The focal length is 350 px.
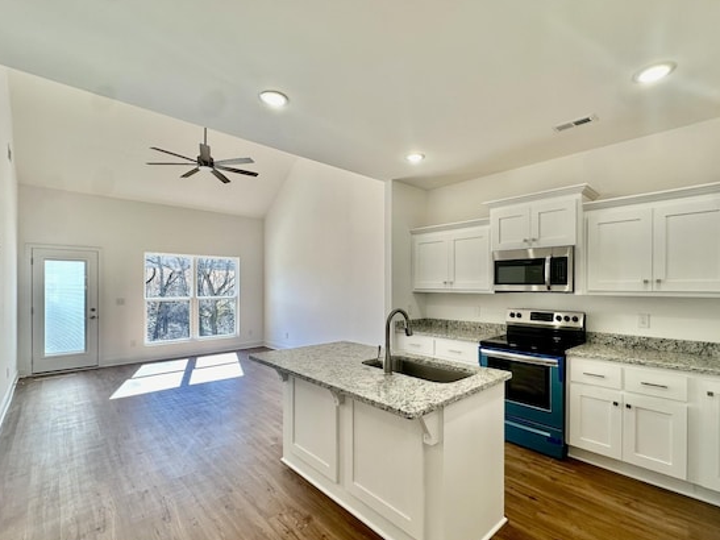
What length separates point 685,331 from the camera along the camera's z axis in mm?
2583

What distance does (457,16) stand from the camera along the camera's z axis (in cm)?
169

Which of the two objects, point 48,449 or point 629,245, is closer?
point 629,245

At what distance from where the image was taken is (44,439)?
11.1 feet

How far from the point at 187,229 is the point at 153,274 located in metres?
1.06

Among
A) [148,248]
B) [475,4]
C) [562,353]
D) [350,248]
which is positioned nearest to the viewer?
[475,4]

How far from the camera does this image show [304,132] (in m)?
2.99

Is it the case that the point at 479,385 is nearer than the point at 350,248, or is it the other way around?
the point at 479,385

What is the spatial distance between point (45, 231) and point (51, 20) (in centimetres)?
543

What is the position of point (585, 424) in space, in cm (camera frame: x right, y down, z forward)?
(175, 120, 256)

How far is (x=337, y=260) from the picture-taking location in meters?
6.04

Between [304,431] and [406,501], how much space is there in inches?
38.2

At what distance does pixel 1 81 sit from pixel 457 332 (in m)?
5.60

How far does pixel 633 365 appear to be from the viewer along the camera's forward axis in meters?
2.34

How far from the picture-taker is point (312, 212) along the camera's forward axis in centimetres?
666

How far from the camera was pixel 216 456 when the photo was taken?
2954 millimetres

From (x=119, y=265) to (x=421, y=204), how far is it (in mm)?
5450

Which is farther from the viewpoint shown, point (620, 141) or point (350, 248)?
point (350, 248)

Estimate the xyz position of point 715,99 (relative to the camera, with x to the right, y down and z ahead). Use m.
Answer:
(2.41, -1.15, 2.27)

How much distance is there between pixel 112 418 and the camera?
3.88 meters

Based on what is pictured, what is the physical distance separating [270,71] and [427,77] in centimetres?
94

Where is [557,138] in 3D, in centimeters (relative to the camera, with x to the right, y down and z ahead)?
(170, -111, 296)

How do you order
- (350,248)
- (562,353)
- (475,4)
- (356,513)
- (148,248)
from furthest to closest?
(148,248), (350,248), (562,353), (356,513), (475,4)
